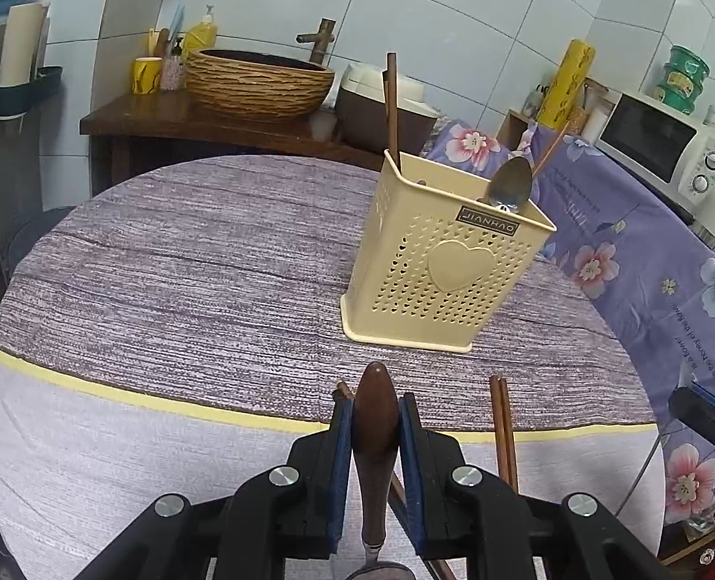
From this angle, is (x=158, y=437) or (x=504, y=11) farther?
(x=504, y=11)

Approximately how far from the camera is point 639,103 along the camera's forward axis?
77.7 cm

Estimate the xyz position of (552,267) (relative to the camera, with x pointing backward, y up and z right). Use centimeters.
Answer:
(-59.0, 4.3, 33.5)

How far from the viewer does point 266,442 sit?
0.759ft

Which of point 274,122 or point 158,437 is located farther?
point 274,122

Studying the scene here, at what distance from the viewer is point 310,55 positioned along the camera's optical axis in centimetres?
97.0

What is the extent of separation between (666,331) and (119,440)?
889 mm

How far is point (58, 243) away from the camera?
302mm

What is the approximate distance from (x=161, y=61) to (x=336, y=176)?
0.72 metres

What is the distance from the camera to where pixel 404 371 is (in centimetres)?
31.7

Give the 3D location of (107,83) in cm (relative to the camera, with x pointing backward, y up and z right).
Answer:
(-68.3, 52.4, -63.0)

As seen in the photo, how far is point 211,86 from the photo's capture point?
2.293 feet

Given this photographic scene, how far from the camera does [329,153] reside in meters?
0.79

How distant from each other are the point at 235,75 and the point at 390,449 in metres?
0.81

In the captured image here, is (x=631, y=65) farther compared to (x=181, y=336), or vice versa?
(x=631, y=65)

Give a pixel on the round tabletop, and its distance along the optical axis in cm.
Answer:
(160, 290), 30.7 cm

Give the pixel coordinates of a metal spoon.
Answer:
(509, 185)

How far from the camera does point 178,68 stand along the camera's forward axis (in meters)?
0.84

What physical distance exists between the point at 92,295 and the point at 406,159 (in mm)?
296

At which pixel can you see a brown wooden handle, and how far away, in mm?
(373, 449), 109 mm
